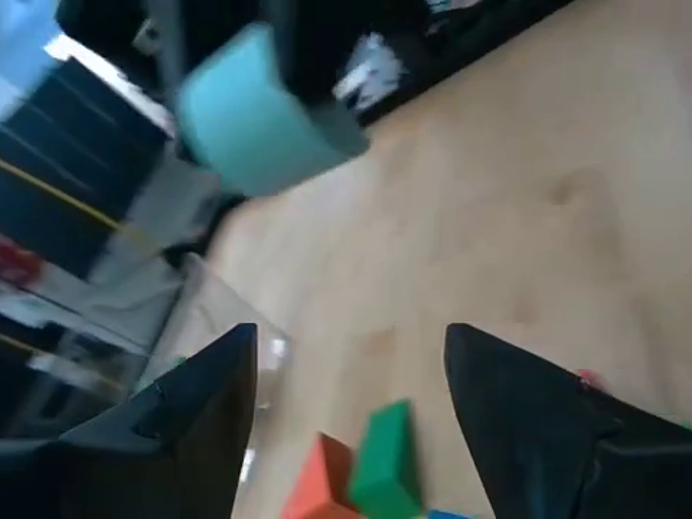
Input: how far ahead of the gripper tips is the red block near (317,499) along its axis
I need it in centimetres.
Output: 9.3 centimeters
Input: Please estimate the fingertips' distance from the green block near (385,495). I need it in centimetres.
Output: 15.9 centimeters
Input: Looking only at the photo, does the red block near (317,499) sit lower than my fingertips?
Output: yes
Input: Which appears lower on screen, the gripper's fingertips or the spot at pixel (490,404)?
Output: the spot at pixel (490,404)
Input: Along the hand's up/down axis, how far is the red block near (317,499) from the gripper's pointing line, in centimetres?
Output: down by 14.6 centimeters
